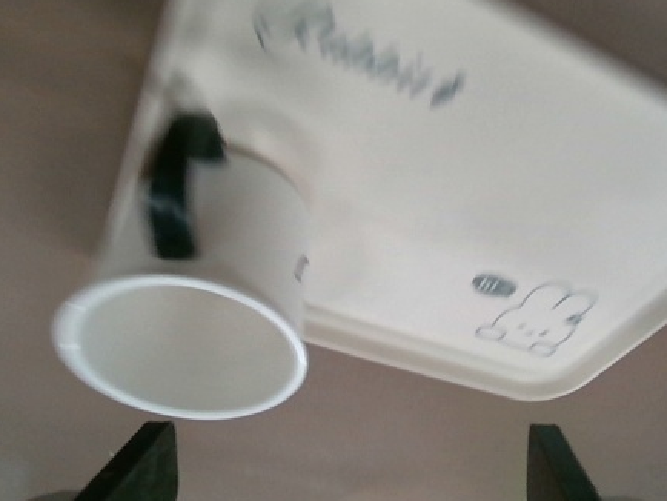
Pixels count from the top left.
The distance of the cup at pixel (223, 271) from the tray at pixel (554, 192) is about 16.5 cm.
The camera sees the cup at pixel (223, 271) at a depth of 22.3 cm.
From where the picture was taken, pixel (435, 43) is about 23.3 cm away.
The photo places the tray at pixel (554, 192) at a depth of 28.5 cm.
